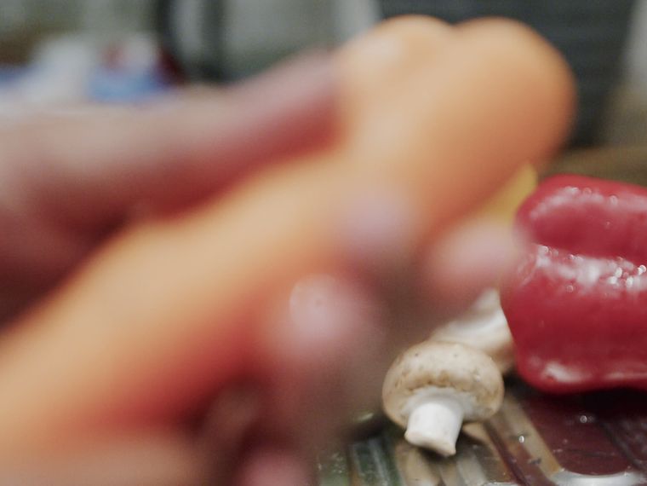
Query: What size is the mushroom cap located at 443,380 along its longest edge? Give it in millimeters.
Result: 39 mm
